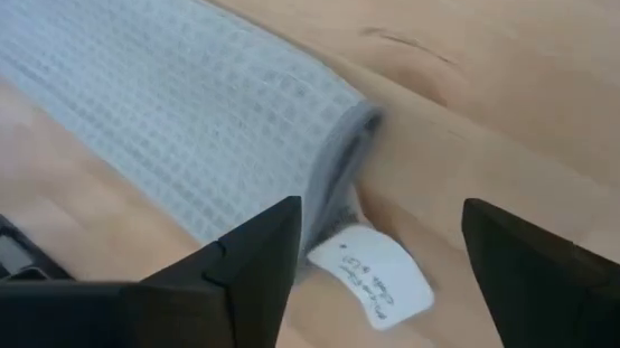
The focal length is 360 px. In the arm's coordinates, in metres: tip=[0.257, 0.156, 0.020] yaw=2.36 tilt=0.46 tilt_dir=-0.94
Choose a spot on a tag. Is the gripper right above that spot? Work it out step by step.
Tag: pixel (369, 273)
Where the gripper would land: (423, 173)
Gap right in the image ≈ -0.020 m
Gap up in the image ≈ -0.049 m
Image right, in the arm's axes = (cos(yaw), sin(yaw)) = (cos(2.36), sin(2.36)) = (-0.710, 0.704)
Image up, in the arm's axes = (-sin(yaw), cos(yaw)) = (-0.704, -0.710)
Move = gap right * image right + gap up * image up = -0.020 * (-0.710, 0.704) + (-0.049) * (-0.704, -0.710) = (0.049, 0.021) m
New position = tip + move = (0.257, 0.156) + (0.049, 0.021) = (0.306, 0.177) m
Length of the move = sqrt(0.049^2 + 0.021^2) = 0.053 m
Lined up (within 0.02 m)? 0.053 >= 0.02, so no
